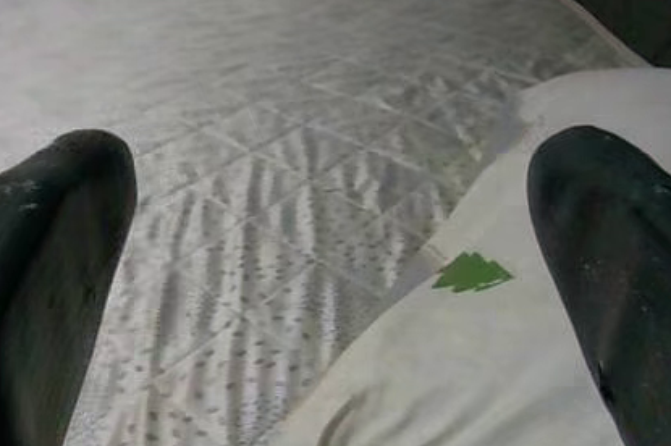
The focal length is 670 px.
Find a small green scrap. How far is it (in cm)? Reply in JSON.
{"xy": [471, 272], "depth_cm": 41.8}
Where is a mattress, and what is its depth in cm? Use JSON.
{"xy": [306, 110], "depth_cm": 86.7}
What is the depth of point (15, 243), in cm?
6.8
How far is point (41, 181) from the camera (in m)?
0.079
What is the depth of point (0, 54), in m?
1.075
